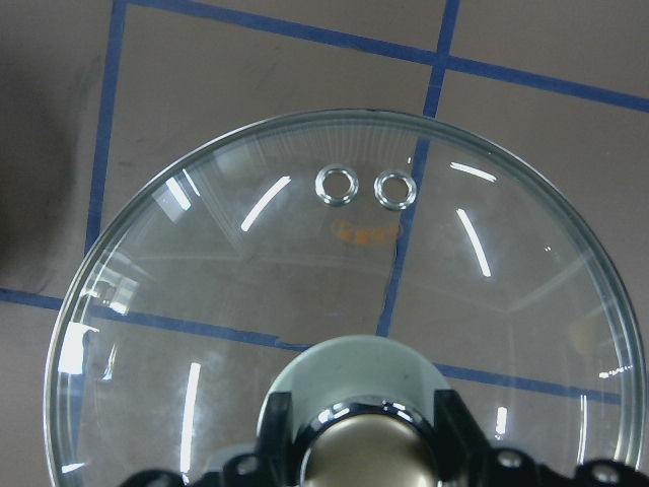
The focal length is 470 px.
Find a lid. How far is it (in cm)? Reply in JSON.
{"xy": [280, 192], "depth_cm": 22.9}
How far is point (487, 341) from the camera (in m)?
0.360
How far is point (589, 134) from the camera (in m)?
0.356
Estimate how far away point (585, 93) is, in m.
0.350
